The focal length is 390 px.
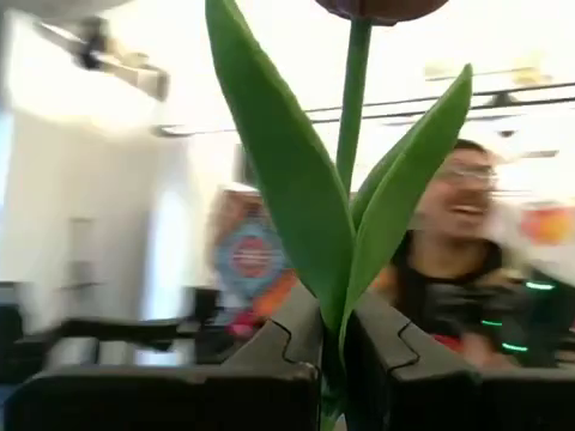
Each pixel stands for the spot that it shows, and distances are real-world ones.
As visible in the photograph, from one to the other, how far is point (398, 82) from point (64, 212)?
9.290 ft

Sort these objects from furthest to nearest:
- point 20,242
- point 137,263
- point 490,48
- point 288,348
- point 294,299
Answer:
1. point 137,263
2. point 20,242
3. point 490,48
4. point 294,299
5. point 288,348

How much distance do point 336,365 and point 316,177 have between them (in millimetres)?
40

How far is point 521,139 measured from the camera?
2.09 m

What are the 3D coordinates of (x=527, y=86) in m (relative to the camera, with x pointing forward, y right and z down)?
(2.176, 1.370, -0.734)

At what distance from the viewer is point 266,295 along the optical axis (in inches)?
77.29

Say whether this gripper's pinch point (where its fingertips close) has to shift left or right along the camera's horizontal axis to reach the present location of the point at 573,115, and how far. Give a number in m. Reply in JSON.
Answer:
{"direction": "right", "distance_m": 1.518}

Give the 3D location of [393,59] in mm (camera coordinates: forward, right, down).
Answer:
(2442, 670, -988)

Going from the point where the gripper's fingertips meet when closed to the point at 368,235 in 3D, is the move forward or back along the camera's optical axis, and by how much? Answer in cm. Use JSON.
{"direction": "back", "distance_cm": 2.4}

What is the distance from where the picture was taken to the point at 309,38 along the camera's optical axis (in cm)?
269.2

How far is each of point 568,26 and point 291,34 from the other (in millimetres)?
1660

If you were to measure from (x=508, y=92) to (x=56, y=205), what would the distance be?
11.184ft

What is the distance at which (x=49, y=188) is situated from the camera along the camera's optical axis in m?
3.18

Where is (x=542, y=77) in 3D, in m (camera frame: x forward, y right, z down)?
(2.155, 1.440, -0.783)

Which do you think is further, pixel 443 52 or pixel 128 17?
pixel 128 17

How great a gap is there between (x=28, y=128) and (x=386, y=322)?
12.014 feet

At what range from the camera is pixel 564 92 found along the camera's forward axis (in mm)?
2106

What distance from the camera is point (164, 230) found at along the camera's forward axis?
3629 millimetres

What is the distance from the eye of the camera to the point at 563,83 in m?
2.12

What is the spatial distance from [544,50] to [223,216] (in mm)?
2022

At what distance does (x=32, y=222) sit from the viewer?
3.14m

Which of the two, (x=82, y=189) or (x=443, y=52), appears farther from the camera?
(x=82, y=189)

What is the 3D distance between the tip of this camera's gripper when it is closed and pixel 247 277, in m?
1.92

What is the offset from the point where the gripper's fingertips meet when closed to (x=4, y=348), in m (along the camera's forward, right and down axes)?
(2.325, -1.791, 0.819)

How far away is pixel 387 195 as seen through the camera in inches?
3.42

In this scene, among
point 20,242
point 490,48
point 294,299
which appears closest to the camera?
point 294,299

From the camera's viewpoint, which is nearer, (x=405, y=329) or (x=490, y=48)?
(x=405, y=329)
